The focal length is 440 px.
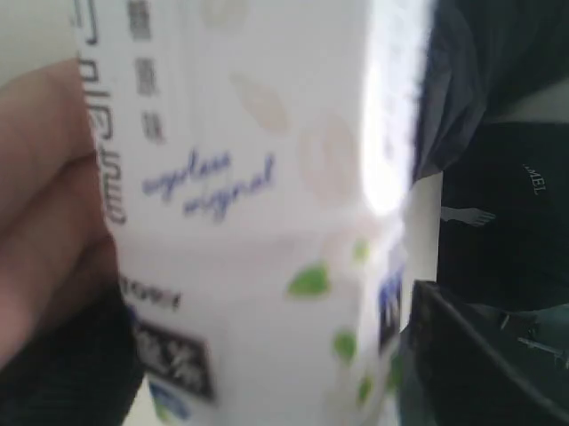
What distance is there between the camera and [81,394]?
0.082 metres

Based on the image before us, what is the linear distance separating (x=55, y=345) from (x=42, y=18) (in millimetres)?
163

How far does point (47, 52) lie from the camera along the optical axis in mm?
194

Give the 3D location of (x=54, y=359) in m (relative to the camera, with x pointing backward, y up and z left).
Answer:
(-0.076, -0.029, 0.039)

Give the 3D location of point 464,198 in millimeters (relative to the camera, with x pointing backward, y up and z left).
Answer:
(-604, -7, -249)

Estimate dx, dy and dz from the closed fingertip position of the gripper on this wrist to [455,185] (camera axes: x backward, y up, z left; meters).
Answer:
(-0.486, 0.043, -0.236)

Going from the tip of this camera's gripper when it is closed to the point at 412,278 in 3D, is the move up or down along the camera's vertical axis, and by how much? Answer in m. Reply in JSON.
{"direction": "down", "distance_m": 0.080}

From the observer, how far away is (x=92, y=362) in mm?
86

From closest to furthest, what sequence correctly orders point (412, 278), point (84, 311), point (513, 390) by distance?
1. point (513, 390)
2. point (84, 311)
3. point (412, 278)

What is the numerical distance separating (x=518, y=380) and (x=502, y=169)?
532 millimetres

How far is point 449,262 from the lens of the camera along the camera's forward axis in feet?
2.086

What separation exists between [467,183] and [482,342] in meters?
0.551

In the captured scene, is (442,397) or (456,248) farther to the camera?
(456,248)

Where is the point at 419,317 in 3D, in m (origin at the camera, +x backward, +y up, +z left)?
(-0.115, -0.032, -0.036)

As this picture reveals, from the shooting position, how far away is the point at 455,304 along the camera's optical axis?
0.101m

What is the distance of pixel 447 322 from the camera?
99 millimetres

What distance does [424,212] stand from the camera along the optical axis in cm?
57.3

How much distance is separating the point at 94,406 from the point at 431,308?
77 millimetres

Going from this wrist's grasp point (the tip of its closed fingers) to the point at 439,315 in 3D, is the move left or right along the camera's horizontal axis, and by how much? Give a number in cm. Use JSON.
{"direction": "right", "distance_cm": 3.5}

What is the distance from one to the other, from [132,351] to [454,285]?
1.973ft

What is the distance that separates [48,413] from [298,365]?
41 mm

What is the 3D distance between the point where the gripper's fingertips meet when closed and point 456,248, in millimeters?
566

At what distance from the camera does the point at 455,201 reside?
0.614m

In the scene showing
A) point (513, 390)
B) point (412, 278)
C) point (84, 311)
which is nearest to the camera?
point (513, 390)

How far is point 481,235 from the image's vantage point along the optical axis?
23.55 inches
